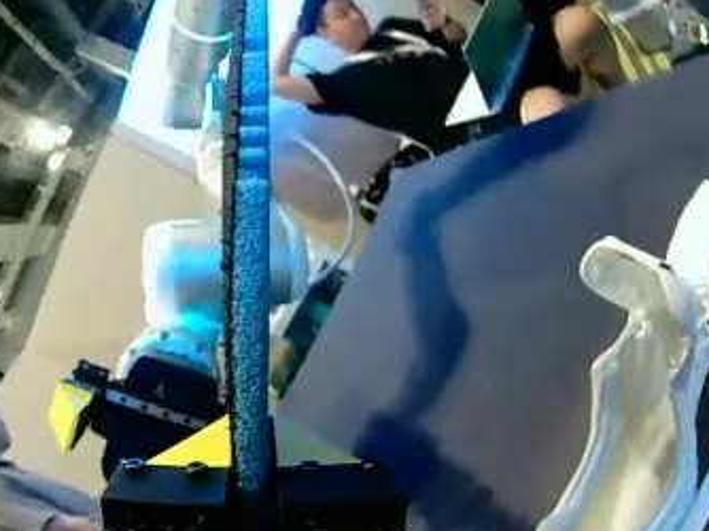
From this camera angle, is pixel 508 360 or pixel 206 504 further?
pixel 508 360

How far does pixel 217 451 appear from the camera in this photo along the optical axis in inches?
3.57

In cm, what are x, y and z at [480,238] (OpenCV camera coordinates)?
(19.1, -3.8, 65.7)

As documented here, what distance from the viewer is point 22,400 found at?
1.999 m

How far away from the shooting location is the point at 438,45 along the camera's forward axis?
4.830 ft

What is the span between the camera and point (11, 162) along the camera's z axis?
170.35 inches

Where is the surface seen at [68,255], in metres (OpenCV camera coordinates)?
(-1.615, -0.043, 2.190)

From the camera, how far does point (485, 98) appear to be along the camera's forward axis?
43.06 inches

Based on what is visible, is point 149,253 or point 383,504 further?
point 149,253

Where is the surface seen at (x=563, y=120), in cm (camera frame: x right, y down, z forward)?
(30.6, -19.6, 56.7)

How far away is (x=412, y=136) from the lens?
1.605 metres

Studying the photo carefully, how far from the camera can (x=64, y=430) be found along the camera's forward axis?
176 mm

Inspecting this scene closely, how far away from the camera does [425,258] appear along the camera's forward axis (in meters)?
0.803

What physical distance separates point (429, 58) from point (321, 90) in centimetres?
42.0

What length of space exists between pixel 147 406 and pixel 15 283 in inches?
249.93

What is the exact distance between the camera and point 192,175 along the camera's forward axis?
227.2 cm

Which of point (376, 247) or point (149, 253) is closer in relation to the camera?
point (149, 253)

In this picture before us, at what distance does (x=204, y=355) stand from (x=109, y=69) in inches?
227.87

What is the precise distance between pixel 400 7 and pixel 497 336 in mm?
2330

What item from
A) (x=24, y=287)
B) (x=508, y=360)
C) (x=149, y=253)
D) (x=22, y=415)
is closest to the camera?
(x=149, y=253)

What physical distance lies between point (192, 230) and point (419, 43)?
4.376ft

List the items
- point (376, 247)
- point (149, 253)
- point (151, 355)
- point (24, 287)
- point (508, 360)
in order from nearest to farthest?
point (151, 355)
point (149, 253)
point (508, 360)
point (376, 247)
point (24, 287)

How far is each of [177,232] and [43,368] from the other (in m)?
2.565
